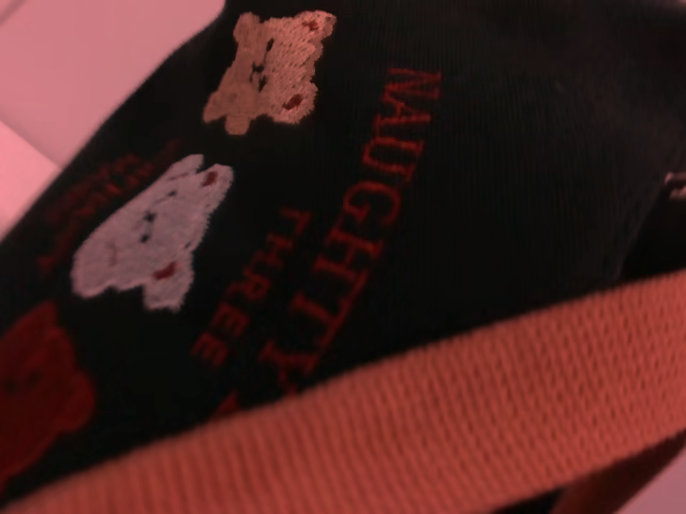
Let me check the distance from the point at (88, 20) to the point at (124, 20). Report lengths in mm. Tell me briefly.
It's about 35 millimetres.

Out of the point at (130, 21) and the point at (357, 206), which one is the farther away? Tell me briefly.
I think the point at (130, 21).

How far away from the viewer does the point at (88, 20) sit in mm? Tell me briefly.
The camera is 651 millimetres from the point at (88, 20).

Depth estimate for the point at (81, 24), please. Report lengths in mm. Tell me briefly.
Approximately 652 millimetres.

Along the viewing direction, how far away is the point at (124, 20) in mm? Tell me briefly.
656 millimetres.

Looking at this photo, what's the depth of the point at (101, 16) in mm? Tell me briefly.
Roughly 651 millimetres.

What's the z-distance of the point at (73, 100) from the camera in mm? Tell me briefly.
Maybe 693 millimetres.

